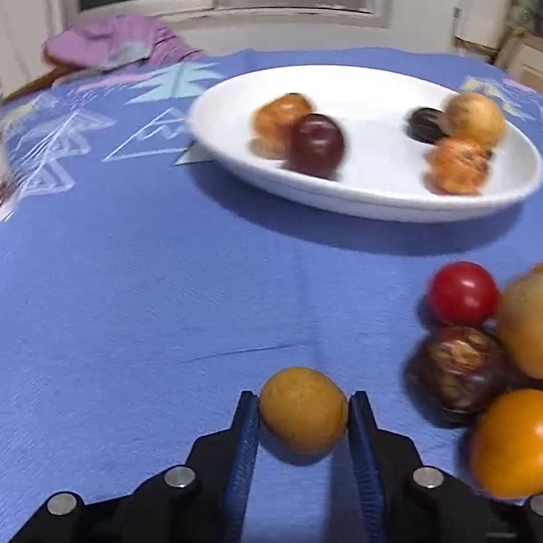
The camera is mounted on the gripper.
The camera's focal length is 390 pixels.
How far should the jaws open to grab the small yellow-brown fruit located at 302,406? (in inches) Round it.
1

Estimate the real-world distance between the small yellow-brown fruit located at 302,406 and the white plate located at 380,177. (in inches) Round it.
7

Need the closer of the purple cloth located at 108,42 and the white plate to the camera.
white plate

